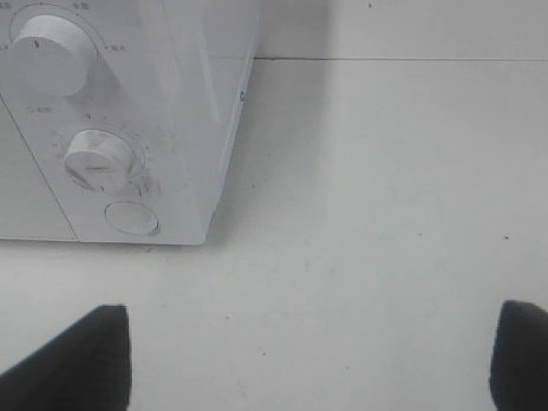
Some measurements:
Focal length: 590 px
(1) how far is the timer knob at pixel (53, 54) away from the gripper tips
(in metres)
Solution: 0.227 metres
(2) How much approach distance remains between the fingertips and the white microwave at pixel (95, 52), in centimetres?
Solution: 20.6 centimetres
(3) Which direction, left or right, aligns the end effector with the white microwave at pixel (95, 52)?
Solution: Left
